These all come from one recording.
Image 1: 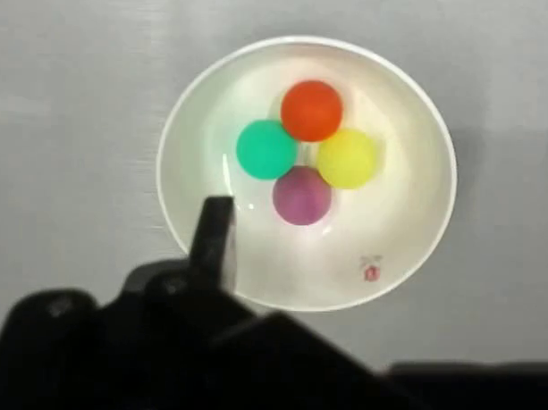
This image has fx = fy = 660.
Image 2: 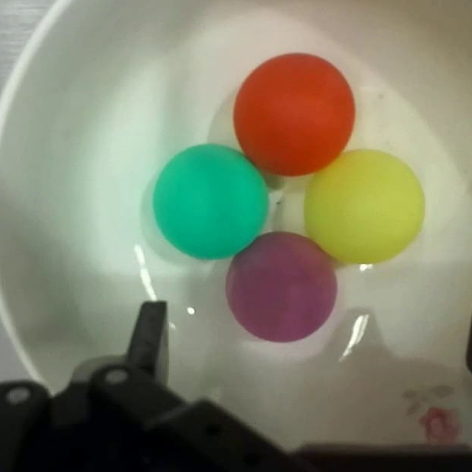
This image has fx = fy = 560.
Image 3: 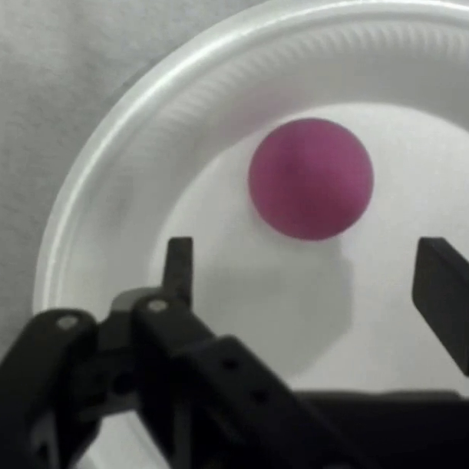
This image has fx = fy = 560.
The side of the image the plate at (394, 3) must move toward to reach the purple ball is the left.
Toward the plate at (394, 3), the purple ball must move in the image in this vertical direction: up.
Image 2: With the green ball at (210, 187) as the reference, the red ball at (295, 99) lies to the right in the picture.
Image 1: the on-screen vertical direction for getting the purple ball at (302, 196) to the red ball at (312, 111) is up
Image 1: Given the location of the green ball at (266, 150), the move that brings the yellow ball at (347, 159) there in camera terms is 51 millimetres to the left, 6 millimetres up and 2 millimetres forward.
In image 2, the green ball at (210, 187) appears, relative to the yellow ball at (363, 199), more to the left.
